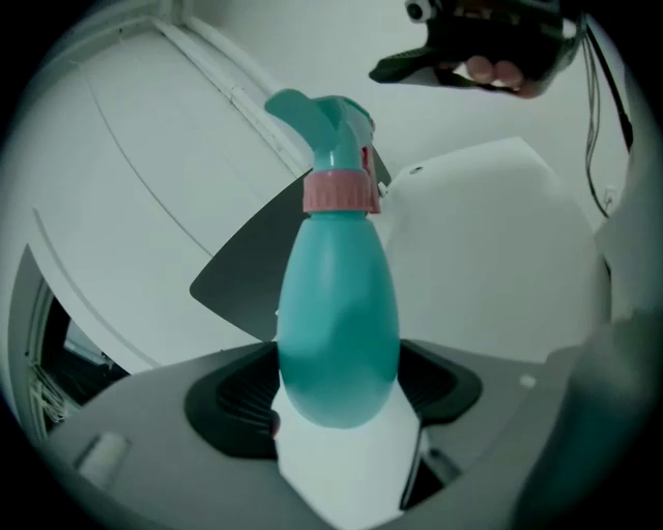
Am I right that the teal spray bottle at <337, 311> is closer to the camera than the point at <407, 128>, or not?
A: Yes
B: No
=> A
quick q: the pink collar at <337, 190> under 0.88 in from the cam?
A: Yes
B: No
=> B
Guess how far the point at <399, 251> is from the lens.
A: 24 in
B: 13 in
=> B
